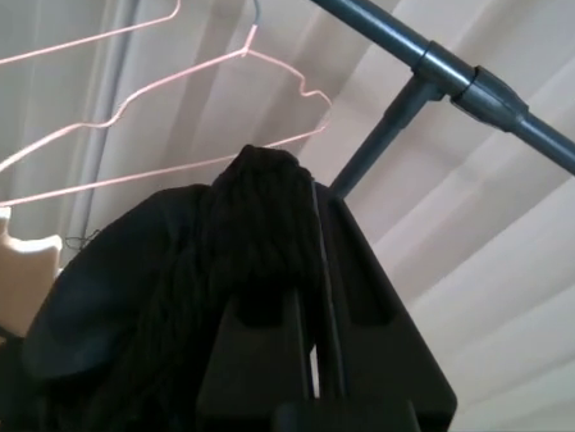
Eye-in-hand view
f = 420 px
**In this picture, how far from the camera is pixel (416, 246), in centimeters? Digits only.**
91.5

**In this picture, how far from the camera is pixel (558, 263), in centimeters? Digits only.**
82.5

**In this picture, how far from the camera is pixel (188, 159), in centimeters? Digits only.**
92.9

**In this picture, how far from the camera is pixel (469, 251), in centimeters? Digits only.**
87.2

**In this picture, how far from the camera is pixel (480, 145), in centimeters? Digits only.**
73.7

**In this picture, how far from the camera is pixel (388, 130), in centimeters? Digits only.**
34.5

